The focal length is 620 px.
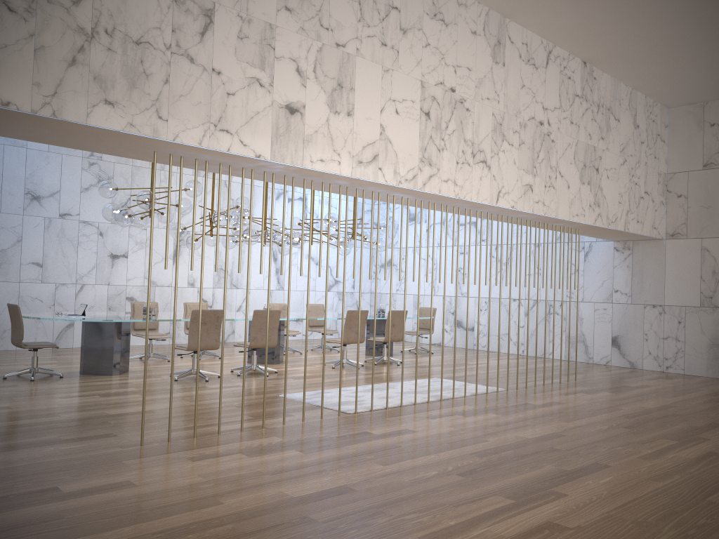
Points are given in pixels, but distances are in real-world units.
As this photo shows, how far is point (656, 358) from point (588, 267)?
7.38 ft

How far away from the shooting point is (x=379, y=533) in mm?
3484

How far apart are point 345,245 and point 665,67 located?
21.5 ft

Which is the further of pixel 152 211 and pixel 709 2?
pixel 709 2

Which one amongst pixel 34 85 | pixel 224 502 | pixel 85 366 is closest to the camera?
pixel 224 502

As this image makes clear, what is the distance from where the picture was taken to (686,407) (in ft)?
26.0

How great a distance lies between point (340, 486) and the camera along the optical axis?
427 centimetres

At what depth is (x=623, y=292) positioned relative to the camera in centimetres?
1231

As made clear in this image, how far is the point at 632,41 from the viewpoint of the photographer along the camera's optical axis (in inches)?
348

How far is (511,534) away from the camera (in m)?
3.53

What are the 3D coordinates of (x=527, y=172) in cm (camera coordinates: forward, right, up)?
(856, 231, 134)

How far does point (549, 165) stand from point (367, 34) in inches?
147

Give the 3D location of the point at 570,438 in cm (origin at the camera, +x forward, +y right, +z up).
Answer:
(594, 201, -162)

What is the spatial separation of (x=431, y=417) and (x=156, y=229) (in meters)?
8.71

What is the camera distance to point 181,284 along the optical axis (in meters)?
13.7

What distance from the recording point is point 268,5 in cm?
566

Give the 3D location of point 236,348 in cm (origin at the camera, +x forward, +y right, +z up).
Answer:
(1319, -261, -167)

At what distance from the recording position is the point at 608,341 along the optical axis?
492 inches

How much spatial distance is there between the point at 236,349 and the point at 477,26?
8.04 meters

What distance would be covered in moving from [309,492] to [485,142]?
206 inches

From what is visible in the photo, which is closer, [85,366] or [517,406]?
[517,406]

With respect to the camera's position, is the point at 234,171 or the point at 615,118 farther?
the point at 615,118

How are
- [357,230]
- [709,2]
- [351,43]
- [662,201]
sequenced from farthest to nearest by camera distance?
[357,230], [662,201], [709,2], [351,43]
